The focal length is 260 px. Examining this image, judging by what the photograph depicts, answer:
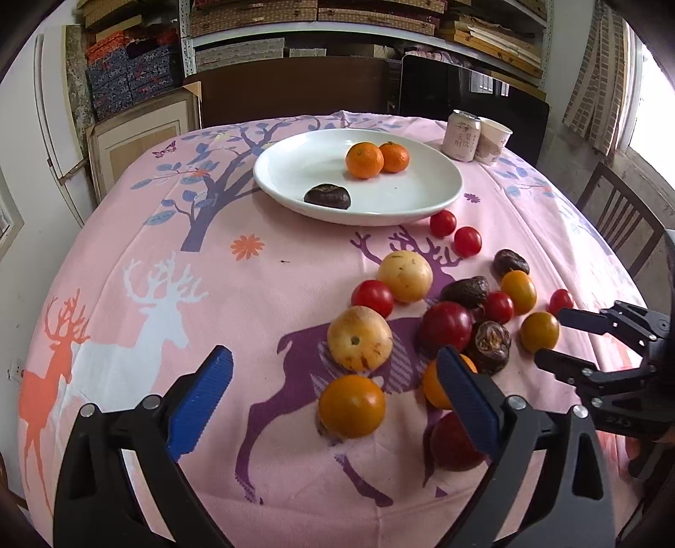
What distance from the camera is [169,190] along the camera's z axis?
0.995ft

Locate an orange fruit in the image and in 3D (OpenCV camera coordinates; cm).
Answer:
(352, 406), at (1.0, 6.5, 12.0)

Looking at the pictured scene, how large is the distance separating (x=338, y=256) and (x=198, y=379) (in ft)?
0.553

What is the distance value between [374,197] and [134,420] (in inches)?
11.20

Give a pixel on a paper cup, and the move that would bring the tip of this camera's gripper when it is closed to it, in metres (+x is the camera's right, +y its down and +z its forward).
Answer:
(492, 140), offset (0.293, -0.288, 0.233)

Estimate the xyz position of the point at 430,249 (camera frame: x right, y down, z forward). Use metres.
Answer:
(0.094, -0.027, 0.241)

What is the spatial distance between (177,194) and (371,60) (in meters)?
1.036

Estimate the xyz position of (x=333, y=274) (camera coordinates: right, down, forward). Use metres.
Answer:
(-0.001, -0.003, 0.215)

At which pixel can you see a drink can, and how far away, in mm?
[461, 136], 368 mm

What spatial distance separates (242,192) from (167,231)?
0.103m

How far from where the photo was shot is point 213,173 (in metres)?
0.330

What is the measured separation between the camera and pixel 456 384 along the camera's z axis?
87 mm

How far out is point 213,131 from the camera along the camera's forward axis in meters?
0.443

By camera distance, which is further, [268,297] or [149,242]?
[149,242]

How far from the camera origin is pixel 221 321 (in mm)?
183

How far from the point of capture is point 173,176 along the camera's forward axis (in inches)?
13.07

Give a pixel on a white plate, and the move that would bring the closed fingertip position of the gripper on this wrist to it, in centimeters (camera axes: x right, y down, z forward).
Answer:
[304, 169], offset (-3.9, -18.0, 19.5)

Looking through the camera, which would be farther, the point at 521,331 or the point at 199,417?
the point at 521,331

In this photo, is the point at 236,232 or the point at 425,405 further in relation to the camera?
the point at 236,232

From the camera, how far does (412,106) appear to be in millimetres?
2218

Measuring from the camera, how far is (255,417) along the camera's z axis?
140 mm

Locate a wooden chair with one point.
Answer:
(620,228)
